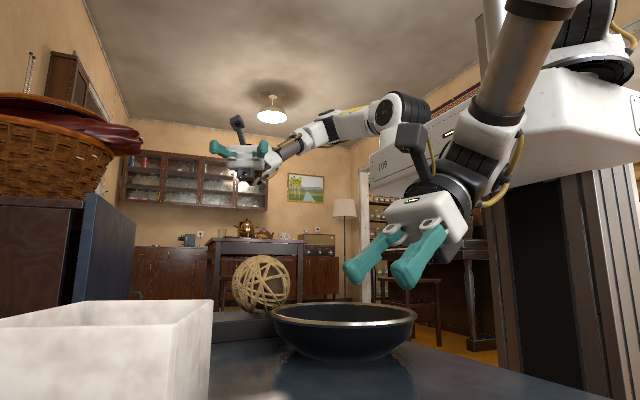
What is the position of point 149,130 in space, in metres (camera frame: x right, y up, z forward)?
(-2.308, 0.941, 4.529)

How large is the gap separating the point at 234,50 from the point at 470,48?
2142 mm

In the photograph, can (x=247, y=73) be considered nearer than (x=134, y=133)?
No

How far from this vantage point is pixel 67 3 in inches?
86.86

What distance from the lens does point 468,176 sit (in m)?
0.35

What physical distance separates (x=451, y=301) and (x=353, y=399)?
2866 mm

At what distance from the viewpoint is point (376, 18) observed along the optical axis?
2655 mm

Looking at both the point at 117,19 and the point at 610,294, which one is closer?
the point at 610,294

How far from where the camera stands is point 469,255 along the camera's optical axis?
2386 millimetres

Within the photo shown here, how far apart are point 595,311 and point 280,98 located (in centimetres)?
380.9

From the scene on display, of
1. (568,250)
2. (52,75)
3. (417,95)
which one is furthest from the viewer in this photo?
(417,95)

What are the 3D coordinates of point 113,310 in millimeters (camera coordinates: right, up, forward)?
(-140, -75, 227)

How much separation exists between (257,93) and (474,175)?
3.80 metres

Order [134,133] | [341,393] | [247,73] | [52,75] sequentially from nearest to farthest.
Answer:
[341,393] < [134,133] < [52,75] < [247,73]

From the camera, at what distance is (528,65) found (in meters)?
0.30

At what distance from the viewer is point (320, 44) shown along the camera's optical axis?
2975 mm

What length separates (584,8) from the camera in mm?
405

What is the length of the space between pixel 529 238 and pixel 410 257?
1.588ft

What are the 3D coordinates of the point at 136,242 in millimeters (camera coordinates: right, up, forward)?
(-2330, -540, 4248)

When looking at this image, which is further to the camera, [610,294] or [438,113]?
[438,113]

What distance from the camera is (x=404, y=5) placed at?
2.52m

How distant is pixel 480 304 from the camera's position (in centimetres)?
252.6

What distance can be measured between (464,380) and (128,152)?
1.00m
